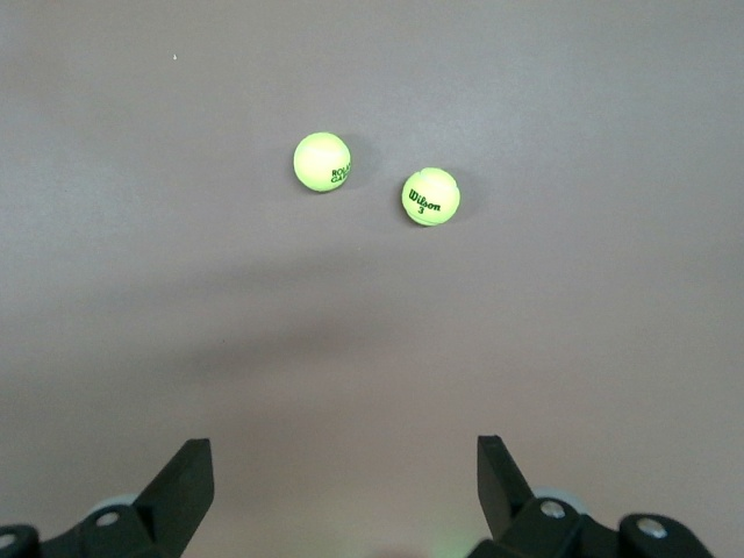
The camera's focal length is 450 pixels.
Input: Is the yellow-green tennis ball near (321,154) more than 40 millimeters in width?
Output: yes
Input: Depth estimate for the yellow-green tennis ball near (321,154), please. I need it in mm. Just the number.
Output: 505
